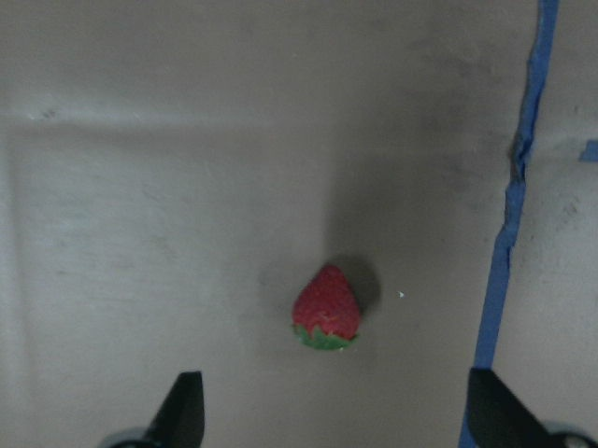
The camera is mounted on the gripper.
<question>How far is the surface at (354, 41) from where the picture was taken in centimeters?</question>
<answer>18.4 cm</answer>
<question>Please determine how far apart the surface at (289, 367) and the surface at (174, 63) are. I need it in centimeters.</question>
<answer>15.6 cm</answer>
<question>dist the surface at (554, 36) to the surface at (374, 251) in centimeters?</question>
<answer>12.1 cm</answer>
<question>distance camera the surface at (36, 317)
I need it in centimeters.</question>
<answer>21.7 cm</answer>
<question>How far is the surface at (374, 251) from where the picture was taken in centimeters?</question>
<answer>21.0 cm</answer>
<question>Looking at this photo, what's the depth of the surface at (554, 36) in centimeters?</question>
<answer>18.4 cm</answer>
